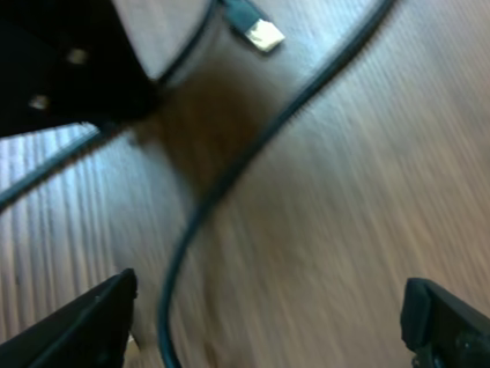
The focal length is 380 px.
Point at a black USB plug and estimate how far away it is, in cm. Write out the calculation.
Pixel: (250, 24)
Edges: (236, 32), (259, 9)
Span in the image = sqrt((259 - 236)^2 + (32 - 9)^2) = 33 px
True span: about 1.6 cm
Distance from the camera = focal length * true span / span in the image = 380 * 1.6 / 33 = 18.4 cm
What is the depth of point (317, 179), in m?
0.167
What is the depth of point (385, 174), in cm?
16.2
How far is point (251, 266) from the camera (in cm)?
16.3
